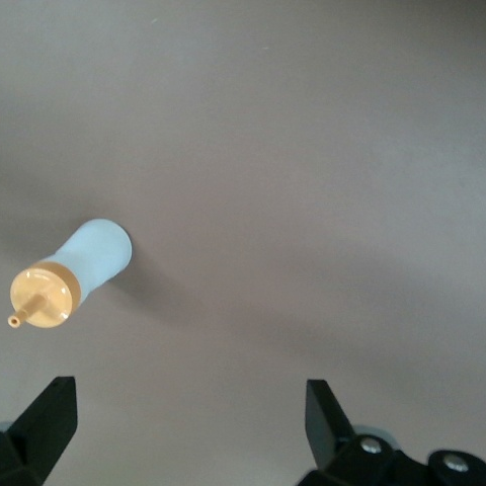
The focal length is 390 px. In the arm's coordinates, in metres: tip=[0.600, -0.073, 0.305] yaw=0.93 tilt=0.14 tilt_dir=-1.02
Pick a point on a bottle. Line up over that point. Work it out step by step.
Bottle: at (57, 284)
Going straight down, the gripper lands at: (221, 233)
Offset right in the image ~ -0.126 m
Offset up in the image ~ -0.008 m
Image right, in the arm's axes = (cos(yaw), sin(yaw)) = (cos(0.93), sin(0.93)) = (0.598, 0.802)
Image up, in the arm's axes = (-sin(yaw), cos(yaw)) = (-0.802, 0.598)
Move = offset right * image right + offset up * image up = -0.126 * (0.598, 0.802) + (-0.008) * (-0.802, 0.598) = (-0.069, -0.106) m
New position = tip + move = (0.600, -0.073) + (-0.069, -0.106) = (0.531, -0.179) m
Length of the move = sqrt((-0.069)**2 + (-0.106)**2) = 0.126 m
Lined up to begin with (within 0.02 m)? 0.126 >= 0.02, so no
